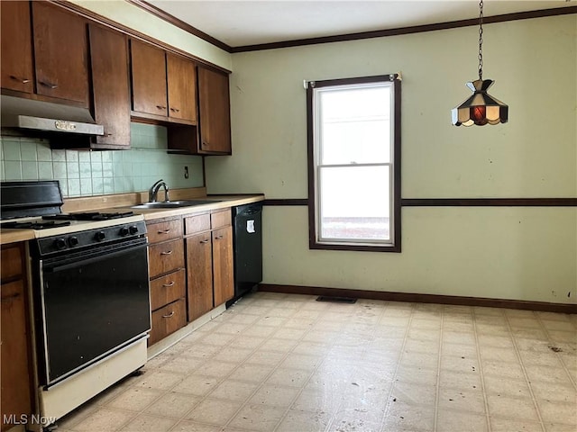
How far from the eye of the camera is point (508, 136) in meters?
3.81

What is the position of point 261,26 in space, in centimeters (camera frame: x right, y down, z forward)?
(-24, -164, 392)

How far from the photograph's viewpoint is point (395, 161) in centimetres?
412

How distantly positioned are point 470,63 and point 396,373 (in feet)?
8.77

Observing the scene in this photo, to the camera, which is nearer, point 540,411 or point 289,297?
point 540,411

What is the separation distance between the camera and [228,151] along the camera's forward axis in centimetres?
462

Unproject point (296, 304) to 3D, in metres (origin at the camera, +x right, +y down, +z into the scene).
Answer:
(0.07, 0.81, 4.17)

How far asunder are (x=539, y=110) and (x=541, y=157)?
39 cm

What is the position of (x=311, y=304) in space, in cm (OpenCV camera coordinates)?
(21, 81, 416)

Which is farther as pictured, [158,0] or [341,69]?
[341,69]

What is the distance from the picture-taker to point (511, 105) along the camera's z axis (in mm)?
3791

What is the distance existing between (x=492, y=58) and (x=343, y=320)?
2.52 m

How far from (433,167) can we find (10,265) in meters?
3.29

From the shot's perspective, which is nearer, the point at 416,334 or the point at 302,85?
the point at 416,334

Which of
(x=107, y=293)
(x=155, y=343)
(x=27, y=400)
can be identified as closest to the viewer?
(x=27, y=400)

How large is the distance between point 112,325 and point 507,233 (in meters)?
3.18

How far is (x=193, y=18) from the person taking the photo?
3.68 meters

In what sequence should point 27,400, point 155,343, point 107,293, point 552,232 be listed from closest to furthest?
point 27,400 < point 107,293 < point 155,343 < point 552,232

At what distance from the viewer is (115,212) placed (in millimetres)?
2824

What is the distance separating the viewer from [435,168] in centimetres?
402

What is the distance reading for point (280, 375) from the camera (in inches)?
107

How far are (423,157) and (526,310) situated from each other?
1.56 meters

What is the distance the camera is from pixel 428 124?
4008 millimetres
